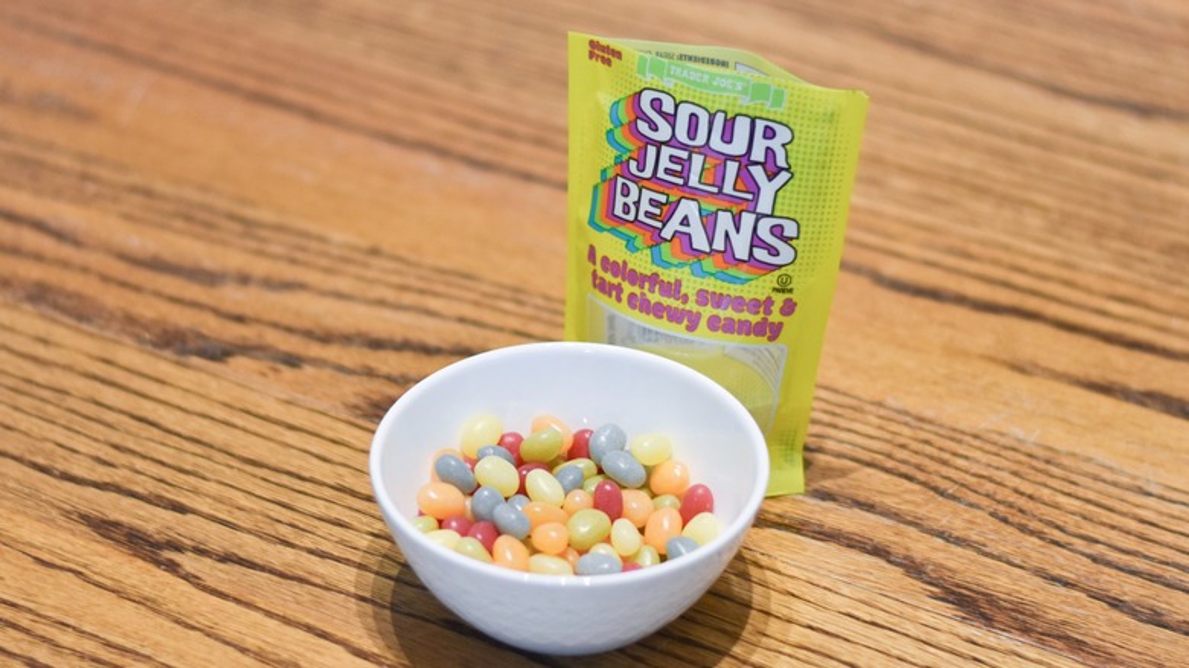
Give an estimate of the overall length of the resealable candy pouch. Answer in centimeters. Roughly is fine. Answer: 16 cm.
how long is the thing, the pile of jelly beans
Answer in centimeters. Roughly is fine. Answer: I make the pile of jelly beans about 10 cm.
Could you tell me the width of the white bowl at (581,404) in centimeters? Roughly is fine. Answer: Something like 13 cm.
